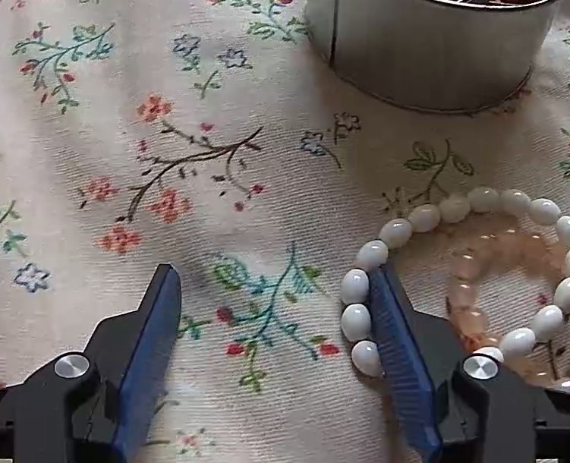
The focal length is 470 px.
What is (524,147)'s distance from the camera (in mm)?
141

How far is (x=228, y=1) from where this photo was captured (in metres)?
0.167

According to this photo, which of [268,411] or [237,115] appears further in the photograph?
[237,115]

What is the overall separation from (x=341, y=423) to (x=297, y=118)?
9.2cm

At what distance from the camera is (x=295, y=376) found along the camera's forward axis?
11.1 cm

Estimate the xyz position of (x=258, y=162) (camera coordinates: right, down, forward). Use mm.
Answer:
(-8, -20, 137)

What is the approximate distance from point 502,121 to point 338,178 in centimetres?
6.5

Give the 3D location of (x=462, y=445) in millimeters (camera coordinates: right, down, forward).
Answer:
(29, 36, 68)

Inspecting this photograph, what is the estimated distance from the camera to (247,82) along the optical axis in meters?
0.151

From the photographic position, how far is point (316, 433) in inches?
4.14

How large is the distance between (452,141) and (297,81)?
2.21 inches

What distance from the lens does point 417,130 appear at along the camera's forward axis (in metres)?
0.147

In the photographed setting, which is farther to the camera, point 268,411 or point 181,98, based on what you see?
point 181,98

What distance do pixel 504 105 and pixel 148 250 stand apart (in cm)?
12.9

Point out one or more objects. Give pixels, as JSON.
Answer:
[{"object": "white bracelet", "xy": [471, 272]}]

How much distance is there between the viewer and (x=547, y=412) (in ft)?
0.235

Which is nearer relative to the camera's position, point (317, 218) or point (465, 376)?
point (465, 376)

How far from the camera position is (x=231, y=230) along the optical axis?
0.127 metres
